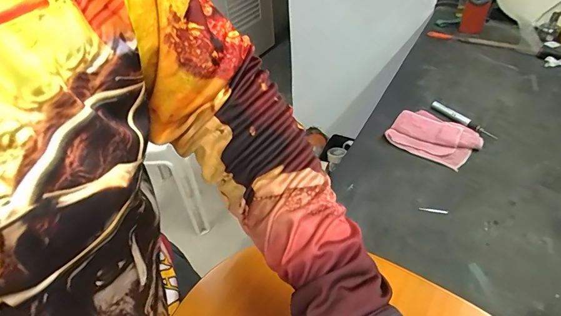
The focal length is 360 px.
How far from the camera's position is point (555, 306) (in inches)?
17.92

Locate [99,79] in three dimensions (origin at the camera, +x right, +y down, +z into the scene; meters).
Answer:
(-0.100, -0.043, 0.197)

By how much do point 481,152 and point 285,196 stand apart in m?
0.553

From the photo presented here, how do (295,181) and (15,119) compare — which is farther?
(295,181)

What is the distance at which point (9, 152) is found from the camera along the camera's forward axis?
149mm

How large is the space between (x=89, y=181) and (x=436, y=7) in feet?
4.667

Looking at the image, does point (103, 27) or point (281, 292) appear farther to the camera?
point (281, 292)

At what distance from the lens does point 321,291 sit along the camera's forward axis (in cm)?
24.4

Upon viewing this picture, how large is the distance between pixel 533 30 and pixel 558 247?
816mm

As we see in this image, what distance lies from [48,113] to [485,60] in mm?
1058

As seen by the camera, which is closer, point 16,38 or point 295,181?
point 16,38

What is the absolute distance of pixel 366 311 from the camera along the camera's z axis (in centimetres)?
24.4

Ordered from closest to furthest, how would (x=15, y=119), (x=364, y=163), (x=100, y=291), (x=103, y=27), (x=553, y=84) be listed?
(x=15, y=119)
(x=103, y=27)
(x=100, y=291)
(x=364, y=163)
(x=553, y=84)

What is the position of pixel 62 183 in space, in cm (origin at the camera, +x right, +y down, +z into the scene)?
(-10.2, 1.2, 16.7)

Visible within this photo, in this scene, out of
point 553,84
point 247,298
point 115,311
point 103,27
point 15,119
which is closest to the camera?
point 15,119

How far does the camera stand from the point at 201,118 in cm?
30.1

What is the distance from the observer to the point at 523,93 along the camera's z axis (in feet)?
2.669

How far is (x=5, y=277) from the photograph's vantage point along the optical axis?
0.522ft

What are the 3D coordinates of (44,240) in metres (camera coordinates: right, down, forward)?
(-0.109, 0.038, 0.165)

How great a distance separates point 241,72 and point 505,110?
71.3cm

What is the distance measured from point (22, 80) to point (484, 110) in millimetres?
855

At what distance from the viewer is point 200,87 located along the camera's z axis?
0.276m

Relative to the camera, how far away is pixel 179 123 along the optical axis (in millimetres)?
305
